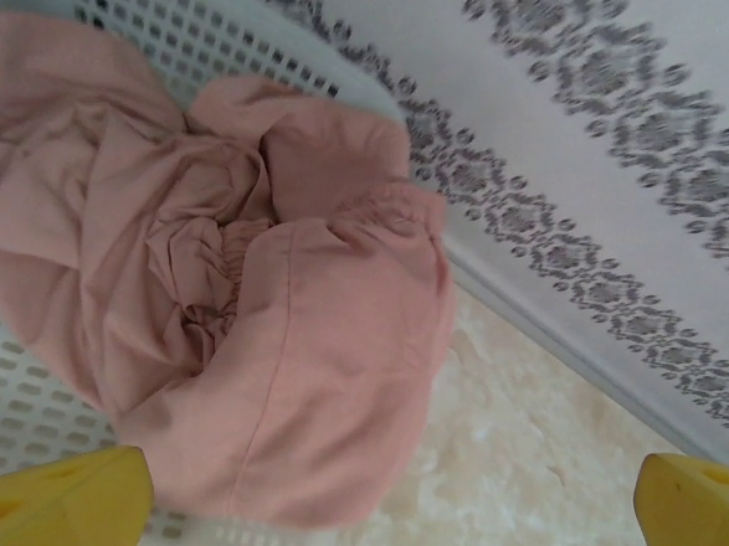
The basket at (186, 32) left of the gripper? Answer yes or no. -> yes
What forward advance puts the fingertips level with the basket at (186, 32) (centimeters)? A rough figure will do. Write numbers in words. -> twenty-eight centimetres
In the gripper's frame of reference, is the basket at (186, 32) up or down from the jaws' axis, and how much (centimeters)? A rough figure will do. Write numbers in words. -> up nine centimetres
